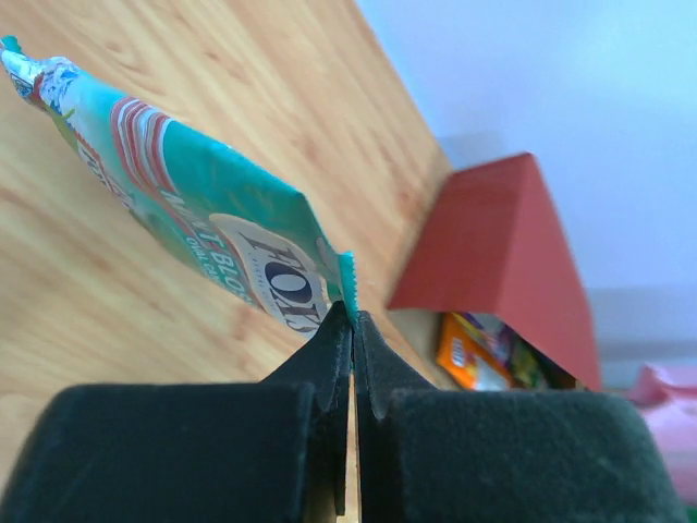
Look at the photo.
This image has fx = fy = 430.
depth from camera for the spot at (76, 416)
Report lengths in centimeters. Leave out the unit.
3.3

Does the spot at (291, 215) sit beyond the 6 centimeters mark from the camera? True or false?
True.

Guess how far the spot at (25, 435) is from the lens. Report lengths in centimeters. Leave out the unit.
20.4

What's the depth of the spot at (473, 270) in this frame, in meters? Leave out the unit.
0.433

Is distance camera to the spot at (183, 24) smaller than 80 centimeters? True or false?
True.

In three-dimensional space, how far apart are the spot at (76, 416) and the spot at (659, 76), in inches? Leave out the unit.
25.0

